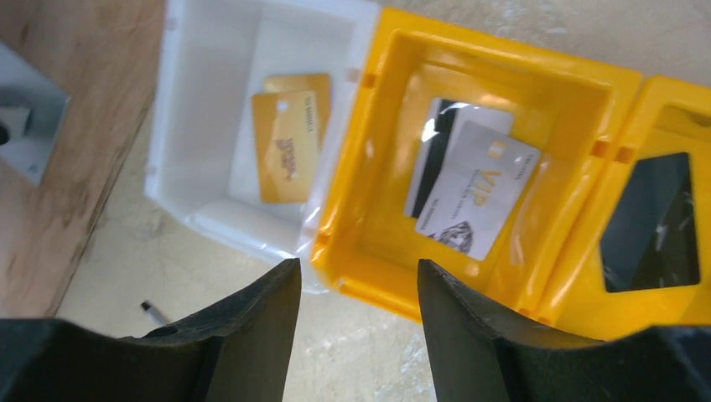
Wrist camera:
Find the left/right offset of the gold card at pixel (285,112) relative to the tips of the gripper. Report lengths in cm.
Left: 5.6 centimetres

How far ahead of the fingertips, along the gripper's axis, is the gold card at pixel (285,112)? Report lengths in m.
0.159 metres

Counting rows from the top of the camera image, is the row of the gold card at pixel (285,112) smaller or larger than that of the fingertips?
Smaller

